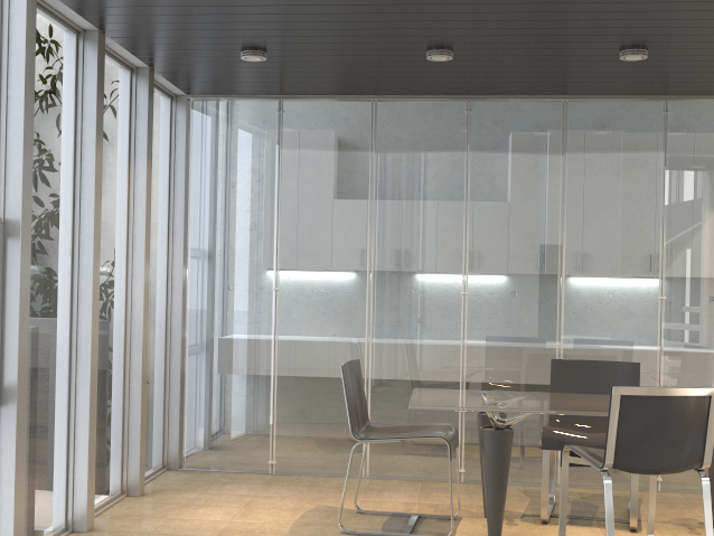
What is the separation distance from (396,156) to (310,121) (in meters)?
0.66

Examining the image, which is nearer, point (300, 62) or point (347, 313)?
point (300, 62)

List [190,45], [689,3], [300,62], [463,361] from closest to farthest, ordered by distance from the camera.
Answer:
1. [689,3]
2. [190,45]
3. [300,62]
4. [463,361]

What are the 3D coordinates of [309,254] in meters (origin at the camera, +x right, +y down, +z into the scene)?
(-0.34, -0.09, 7.05)

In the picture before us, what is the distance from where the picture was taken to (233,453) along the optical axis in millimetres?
7075

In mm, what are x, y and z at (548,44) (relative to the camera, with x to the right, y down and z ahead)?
(1040, -1214, 5430)

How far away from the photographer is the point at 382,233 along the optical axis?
7.04 meters

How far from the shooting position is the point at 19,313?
4393 mm

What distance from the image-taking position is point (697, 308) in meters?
6.80

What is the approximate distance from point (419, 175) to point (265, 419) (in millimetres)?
2041

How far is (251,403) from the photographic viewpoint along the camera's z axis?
278 inches

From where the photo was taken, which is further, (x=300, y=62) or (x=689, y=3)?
(x=300, y=62)

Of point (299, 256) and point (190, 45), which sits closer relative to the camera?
point (190, 45)

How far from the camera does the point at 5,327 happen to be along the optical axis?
439 centimetres

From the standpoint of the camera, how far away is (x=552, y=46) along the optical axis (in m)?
5.48

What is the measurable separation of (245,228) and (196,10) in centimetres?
242

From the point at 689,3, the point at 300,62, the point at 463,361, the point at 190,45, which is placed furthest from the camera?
the point at 463,361

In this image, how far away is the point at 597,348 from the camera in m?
6.87

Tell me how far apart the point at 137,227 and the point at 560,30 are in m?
2.83

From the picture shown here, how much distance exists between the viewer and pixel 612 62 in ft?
19.1

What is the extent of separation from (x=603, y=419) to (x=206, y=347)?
2802 mm

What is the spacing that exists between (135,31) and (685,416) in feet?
11.2

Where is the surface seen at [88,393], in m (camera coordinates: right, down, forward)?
(-1.44, 0.67, 5.29)
